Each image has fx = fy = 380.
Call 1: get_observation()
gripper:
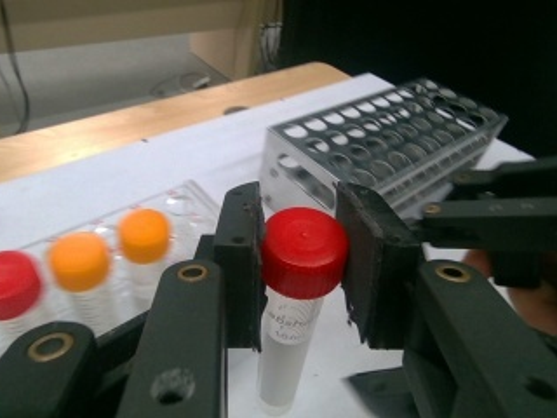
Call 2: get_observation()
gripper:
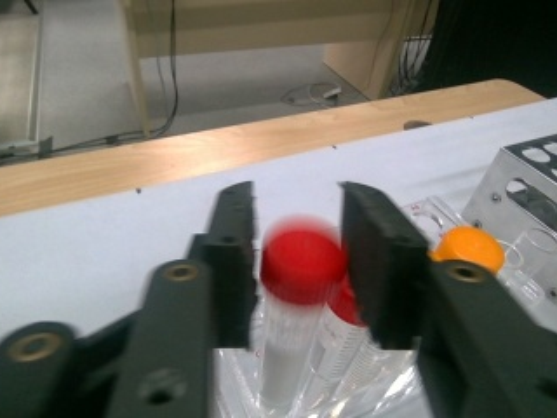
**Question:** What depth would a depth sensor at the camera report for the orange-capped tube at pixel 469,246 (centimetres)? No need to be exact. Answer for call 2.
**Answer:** approx. 14 cm

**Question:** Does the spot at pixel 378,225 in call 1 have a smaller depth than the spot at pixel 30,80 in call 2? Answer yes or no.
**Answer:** yes

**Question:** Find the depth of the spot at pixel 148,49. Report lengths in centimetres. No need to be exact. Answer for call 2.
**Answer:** approx. 135 cm

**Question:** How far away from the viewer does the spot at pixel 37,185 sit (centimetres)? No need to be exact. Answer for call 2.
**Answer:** approx. 34 cm

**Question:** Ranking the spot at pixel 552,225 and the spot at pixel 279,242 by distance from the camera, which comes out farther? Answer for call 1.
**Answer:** the spot at pixel 552,225

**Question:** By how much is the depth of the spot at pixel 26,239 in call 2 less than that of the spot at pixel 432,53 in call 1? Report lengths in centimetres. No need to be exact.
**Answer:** 84 cm

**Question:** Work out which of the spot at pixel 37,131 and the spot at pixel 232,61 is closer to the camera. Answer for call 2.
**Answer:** the spot at pixel 37,131

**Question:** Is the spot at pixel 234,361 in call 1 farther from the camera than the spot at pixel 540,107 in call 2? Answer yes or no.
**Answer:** no

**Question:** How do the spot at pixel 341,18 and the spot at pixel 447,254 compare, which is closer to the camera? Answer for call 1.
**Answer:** the spot at pixel 447,254

